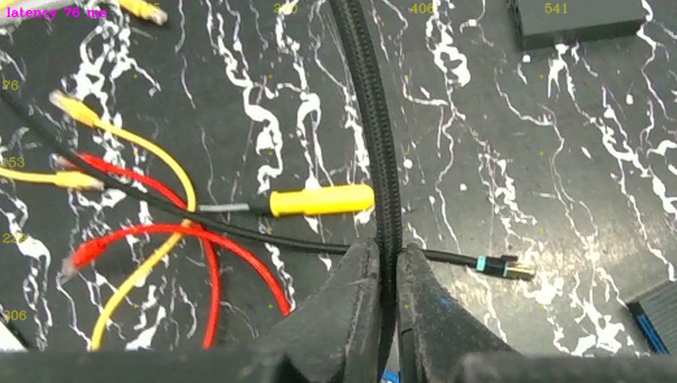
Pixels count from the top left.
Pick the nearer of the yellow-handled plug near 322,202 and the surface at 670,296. the surface at 670,296
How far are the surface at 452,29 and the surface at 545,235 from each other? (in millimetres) about 196 mm
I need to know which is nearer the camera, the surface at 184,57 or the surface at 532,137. the surface at 532,137
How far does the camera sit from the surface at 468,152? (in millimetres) about 450 mm
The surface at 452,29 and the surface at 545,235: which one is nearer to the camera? the surface at 545,235
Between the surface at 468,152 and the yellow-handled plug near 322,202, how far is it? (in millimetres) about 124 mm
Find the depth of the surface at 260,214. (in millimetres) about 470 mm
